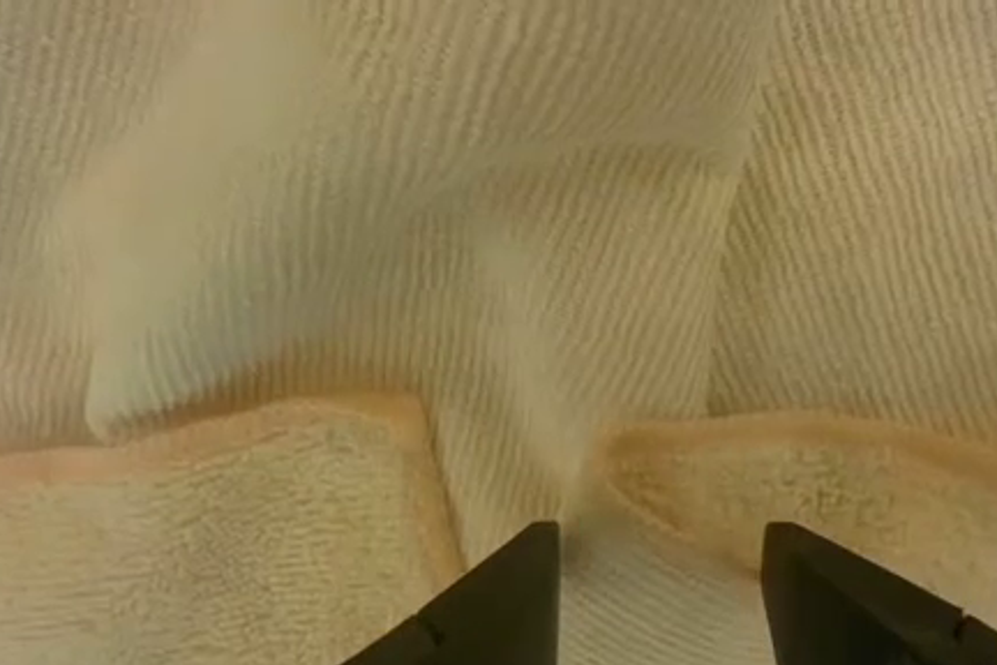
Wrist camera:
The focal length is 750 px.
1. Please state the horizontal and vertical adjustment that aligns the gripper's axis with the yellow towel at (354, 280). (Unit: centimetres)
4.6 cm left, then 3.6 cm up.
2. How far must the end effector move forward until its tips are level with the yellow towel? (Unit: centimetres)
1.4 cm.
